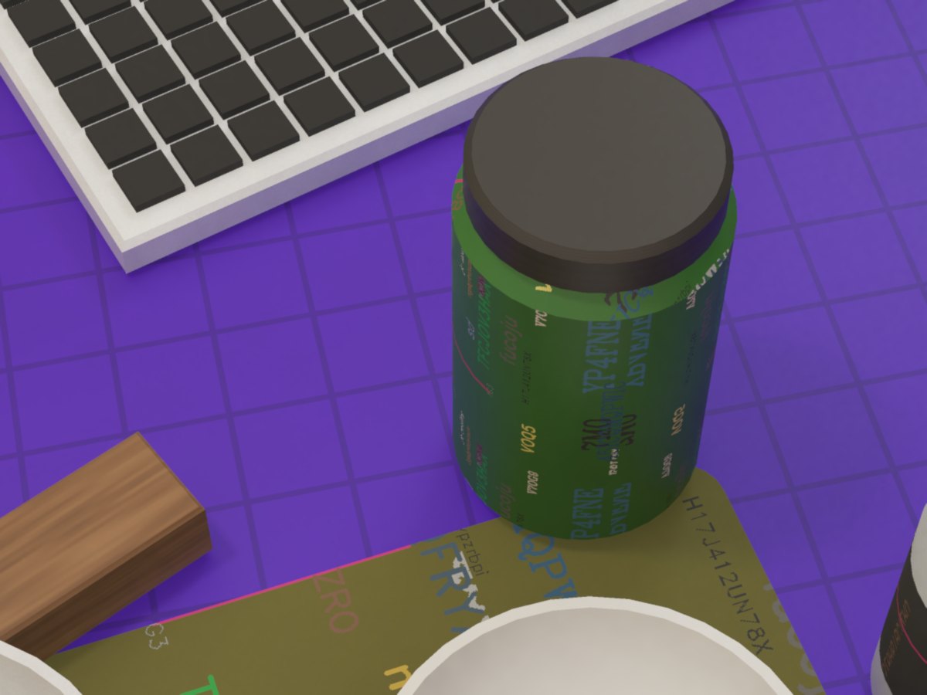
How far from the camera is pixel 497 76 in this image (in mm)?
656

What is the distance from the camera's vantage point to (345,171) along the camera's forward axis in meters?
0.647

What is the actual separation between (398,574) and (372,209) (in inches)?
4.95

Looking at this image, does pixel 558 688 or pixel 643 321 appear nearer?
pixel 643 321

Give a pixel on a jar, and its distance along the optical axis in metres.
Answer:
[587,293], 0.487 metres

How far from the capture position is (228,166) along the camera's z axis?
2.070ft

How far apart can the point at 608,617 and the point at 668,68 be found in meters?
0.221

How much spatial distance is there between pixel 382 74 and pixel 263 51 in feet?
0.129

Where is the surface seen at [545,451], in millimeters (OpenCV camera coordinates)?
(21, 26, 536)

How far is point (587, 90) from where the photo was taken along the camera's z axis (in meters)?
0.502

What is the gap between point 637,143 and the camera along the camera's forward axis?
0.493 meters

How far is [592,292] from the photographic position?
484 mm

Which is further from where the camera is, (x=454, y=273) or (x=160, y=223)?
(x=160, y=223)

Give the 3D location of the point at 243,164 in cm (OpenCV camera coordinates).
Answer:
(-6.5, -5.4, 63.5)

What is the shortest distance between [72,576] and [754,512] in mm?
183

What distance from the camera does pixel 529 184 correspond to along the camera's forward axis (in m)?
0.486

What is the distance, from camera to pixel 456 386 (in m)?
0.555

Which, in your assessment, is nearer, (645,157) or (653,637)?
(645,157)
